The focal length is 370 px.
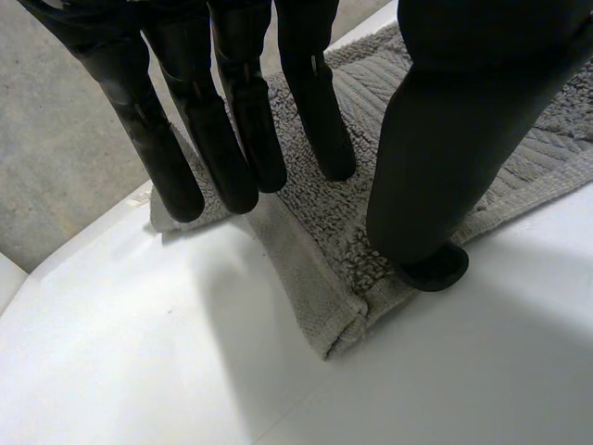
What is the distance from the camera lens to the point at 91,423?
0.468ft

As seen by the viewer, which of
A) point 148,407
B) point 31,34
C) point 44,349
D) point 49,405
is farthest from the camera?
point 31,34

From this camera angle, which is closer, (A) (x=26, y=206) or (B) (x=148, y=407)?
(B) (x=148, y=407)

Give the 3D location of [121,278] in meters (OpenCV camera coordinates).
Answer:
(-0.124, 0.037, 0.255)

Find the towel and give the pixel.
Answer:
(316, 242)

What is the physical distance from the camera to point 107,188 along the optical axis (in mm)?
557

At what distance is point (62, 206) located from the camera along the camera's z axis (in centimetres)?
53.9

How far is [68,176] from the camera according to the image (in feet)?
1.744

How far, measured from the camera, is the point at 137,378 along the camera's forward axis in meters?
0.148

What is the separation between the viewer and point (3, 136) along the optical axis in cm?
48.9

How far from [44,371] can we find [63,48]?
46.0 cm

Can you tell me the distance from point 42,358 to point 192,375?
0.159 meters

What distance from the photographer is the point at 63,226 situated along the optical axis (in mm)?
547

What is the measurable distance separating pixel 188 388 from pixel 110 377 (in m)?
0.059

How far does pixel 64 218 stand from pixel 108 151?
12.1cm

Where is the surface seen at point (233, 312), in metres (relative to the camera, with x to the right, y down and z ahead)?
(-0.026, 0.036, 0.148)

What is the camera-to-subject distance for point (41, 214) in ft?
1.744

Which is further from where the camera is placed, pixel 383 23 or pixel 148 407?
pixel 383 23
